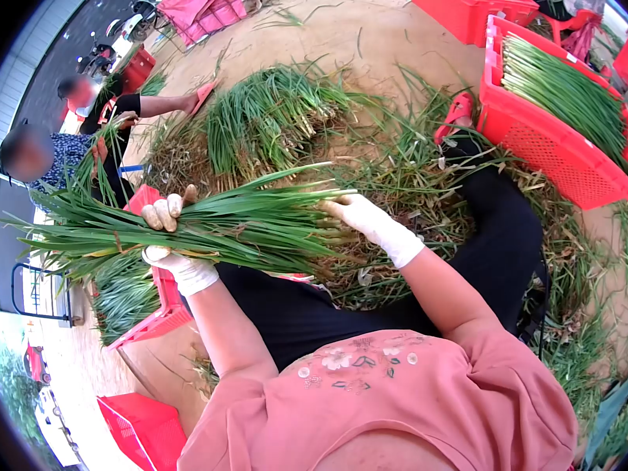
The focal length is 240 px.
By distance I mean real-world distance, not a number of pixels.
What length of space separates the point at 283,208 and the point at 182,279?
18.8 centimetres

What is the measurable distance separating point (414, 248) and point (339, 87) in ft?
2.330

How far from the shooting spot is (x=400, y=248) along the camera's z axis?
0.345 meters

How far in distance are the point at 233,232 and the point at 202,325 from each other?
0.151 metres

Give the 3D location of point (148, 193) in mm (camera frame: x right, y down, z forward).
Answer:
(-509, -125, 605)

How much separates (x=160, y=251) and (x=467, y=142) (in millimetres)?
718

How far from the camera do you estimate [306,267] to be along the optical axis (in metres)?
0.424

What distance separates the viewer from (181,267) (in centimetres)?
28.9

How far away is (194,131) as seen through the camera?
0.993m

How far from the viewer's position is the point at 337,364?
0.238 meters

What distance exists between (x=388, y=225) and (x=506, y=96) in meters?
0.434

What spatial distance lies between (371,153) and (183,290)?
0.648 meters

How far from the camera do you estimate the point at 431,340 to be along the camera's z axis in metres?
0.236

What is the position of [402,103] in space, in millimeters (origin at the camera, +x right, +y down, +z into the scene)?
(301, -463, 710)

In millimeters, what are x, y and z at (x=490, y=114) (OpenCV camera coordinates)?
(425, -297, 415)

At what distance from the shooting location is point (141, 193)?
626 millimetres

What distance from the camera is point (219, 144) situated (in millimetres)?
868

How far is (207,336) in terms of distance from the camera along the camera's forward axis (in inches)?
12.08
